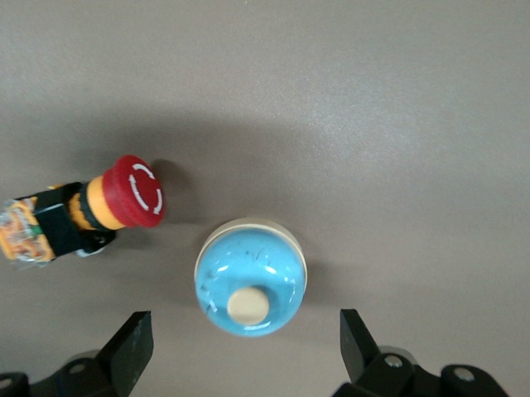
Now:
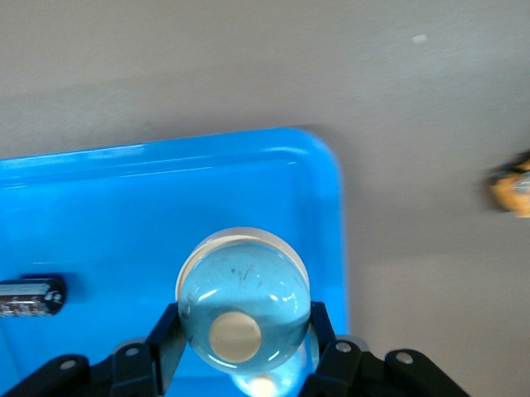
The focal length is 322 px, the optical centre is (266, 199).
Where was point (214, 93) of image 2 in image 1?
out of view
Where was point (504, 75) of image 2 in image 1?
[44, 81]
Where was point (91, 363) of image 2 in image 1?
on the gripper
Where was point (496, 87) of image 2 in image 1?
[35, 92]
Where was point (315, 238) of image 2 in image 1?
out of view
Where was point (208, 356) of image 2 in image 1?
moved
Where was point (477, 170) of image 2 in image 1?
[14, 188]
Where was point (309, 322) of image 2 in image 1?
on the gripper
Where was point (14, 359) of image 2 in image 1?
out of view
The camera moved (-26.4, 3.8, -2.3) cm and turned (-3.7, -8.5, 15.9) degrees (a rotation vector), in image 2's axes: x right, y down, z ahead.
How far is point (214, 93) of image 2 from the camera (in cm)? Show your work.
In image 1: out of view, so can't triangulate
Estimated depth ≈ 22.5 cm
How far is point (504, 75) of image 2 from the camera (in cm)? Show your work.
In image 1: (44, 81)
Lens distortion: small
Without the rotation = (44, 81) rotated by (3.7, 8.5, -15.9) degrees = (81, 124)
Disparity in x = 81 - 504 = -423 px
Pixels from centre = 81 - 266 = -185 px
Depth = (focal length · move right - pixels from centre · move ahead) / disparity = (322 · (-26.4) - (-185) · (-2.3)) / (-423) = (-8500.8 - 425.5) / (-423) = -8926.3 / (-423) = 21.1 cm
